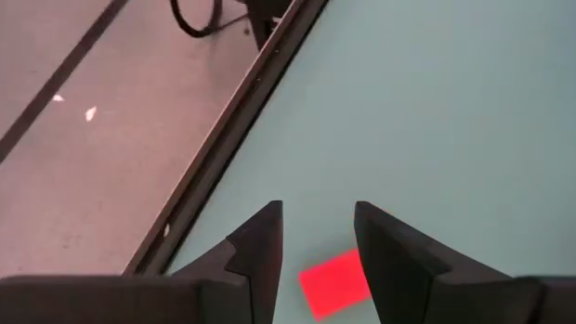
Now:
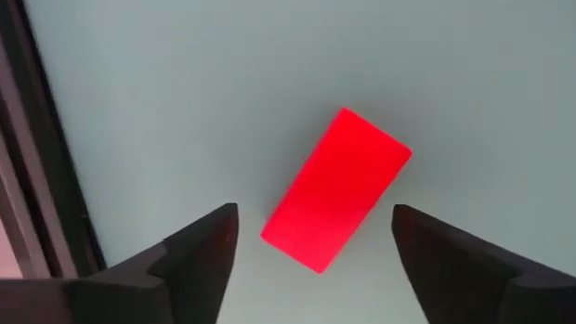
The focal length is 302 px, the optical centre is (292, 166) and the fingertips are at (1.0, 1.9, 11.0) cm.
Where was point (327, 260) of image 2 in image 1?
[328, 309]
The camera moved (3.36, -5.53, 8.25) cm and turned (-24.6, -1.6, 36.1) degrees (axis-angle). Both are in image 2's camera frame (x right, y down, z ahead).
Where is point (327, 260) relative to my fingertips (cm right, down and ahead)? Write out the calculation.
Same point in image 1: (328, 309)
Lens distortion: small
Without the rotation = (328, 309) rotated by (24.6, 1.6, -36.1) degrees = (367, 132)
Disparity in y = 132 − 260 = -128 px
Pixels from centre = 132 − 166 = -34 px
Depth = (focal length × move down − pixels from centre × move ahead) / disparity = (302 × (-5.53) − (-34) × 8.25) / (-128) = (-1670.06 − (-280.5)) / (-128) = -1389.56 / (-128) = 10.9 cm
Right of the camera = (x − centre x) × depth / focal length = (327 − 292) × 10.9 / 302 = 1.3 cm
Down from the camera = (y − centre y) × depth / focal length = (260 − 166) × 10.9 / 302 = 3.4 cm
Offset = (right, down, depth) − fingertips = (1.3, 3.4, 10.9) − (1.0, 1.9, 11.0) = (0.3, 1.5, -0.1) cm
Between the fingers? maybe
